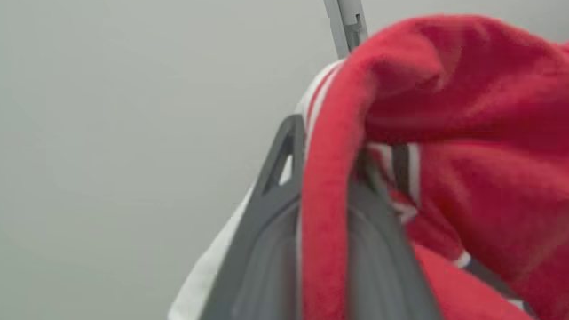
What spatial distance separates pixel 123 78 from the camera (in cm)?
57.6

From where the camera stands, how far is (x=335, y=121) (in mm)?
74

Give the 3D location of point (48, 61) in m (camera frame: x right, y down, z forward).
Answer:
(-0.280, -0.118, 0.530)

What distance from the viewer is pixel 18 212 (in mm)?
569

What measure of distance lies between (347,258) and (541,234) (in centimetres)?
6.2

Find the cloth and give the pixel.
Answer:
(490, 146)

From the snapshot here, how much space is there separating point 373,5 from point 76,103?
489mm

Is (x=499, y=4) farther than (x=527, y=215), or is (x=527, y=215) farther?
(x=499, y=4)

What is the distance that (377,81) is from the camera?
0.254 ft

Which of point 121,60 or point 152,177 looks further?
point 152,177

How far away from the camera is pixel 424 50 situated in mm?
82

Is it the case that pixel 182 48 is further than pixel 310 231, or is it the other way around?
pixel 182 48

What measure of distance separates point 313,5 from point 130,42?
0.28 meters

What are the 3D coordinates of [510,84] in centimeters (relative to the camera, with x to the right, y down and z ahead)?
(5.3, -1.7, 9.4)

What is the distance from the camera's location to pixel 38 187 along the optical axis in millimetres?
572

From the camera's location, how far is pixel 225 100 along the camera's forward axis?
65.3cm

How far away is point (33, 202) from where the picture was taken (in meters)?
0.57
